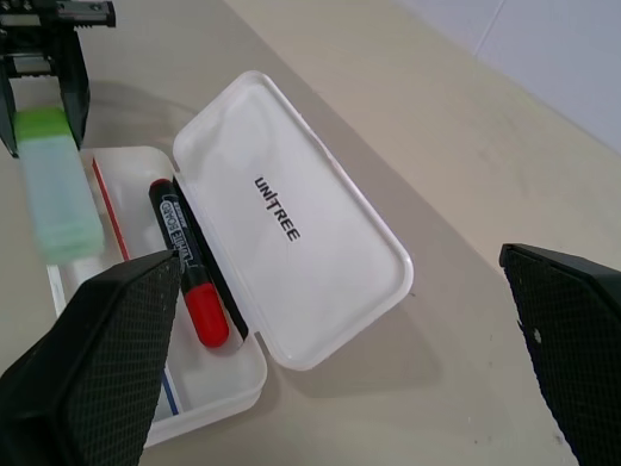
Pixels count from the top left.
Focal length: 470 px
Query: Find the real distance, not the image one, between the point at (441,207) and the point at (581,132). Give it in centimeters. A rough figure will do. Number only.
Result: 37
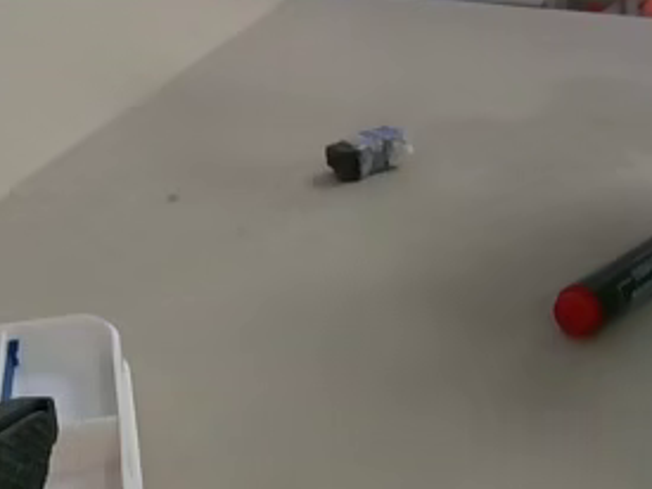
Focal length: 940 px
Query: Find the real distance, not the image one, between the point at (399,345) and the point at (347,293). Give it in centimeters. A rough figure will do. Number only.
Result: 4
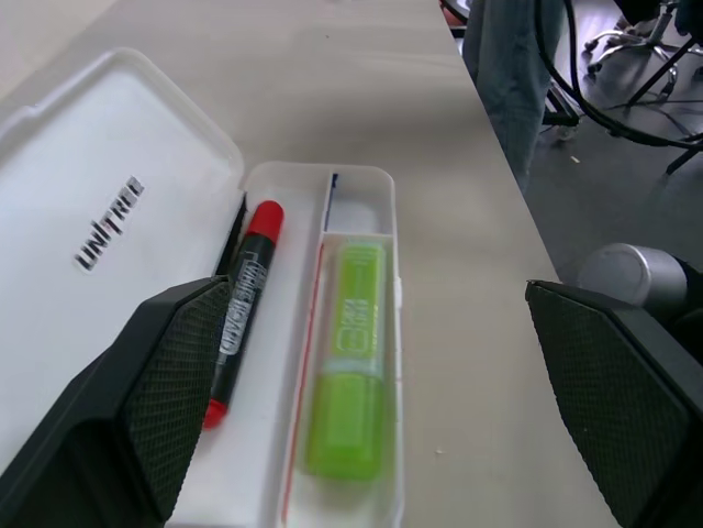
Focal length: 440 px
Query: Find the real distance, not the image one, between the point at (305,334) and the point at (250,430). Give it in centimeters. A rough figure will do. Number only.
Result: 5
